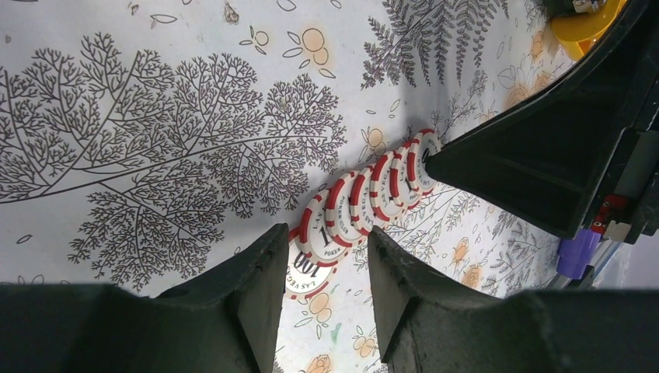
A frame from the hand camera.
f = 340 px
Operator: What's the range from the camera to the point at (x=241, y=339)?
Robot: 0.070 m
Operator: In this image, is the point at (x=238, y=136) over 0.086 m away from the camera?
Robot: yep
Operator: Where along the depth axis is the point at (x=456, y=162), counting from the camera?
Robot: 0.181 m
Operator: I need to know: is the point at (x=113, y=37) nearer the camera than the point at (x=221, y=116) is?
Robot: yep
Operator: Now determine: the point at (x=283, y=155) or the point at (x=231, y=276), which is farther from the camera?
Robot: the point at (x=283, y=155)
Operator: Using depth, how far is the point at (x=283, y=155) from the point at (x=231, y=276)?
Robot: 0.074 m
